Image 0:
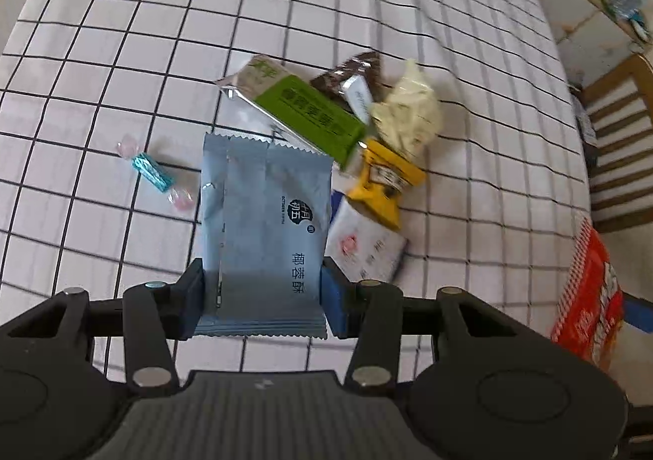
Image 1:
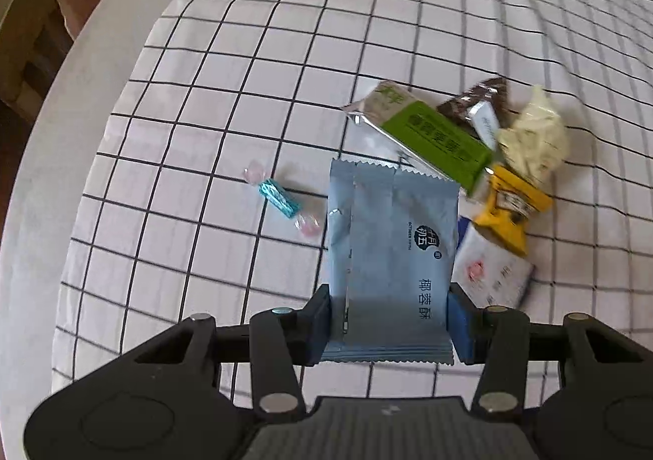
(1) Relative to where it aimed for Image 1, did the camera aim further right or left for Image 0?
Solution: Right
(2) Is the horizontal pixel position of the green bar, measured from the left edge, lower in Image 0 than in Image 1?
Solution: Yes
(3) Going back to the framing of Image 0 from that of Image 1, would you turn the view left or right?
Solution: Right
